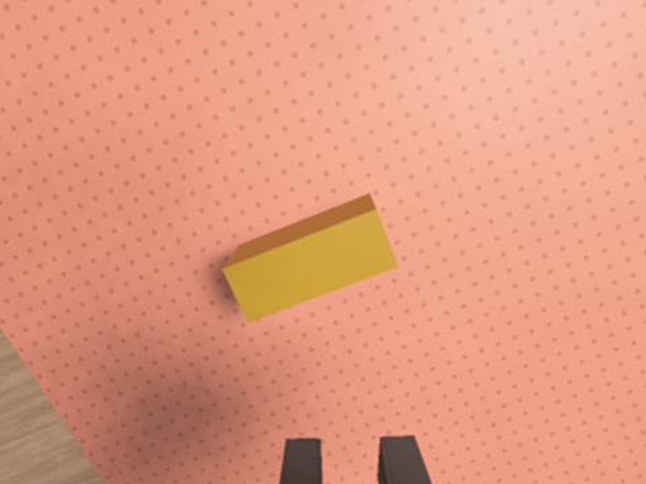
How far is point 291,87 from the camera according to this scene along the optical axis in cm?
24.7

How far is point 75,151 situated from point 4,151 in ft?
0.118

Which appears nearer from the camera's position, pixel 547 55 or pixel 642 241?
pixel 547 55

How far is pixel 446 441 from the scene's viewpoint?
0.295 metres

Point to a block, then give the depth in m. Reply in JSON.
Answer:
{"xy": [309, 258], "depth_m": 0.225}

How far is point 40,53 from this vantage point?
24.4 centimetres

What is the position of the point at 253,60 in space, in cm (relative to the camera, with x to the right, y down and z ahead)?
(-3.3, -8.5, 24.4)

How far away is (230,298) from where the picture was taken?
27.5cm

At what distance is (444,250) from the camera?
266 millimetres

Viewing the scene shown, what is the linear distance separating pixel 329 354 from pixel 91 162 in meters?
0.159

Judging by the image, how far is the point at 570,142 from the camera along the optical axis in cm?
25.1

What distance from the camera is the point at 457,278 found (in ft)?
0.885

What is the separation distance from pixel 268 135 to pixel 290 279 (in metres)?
0.074

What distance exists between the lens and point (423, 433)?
0.294m

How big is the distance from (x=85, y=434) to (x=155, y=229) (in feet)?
0.447

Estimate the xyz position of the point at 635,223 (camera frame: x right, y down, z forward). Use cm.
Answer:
(15.6, -0.9, 26.1)
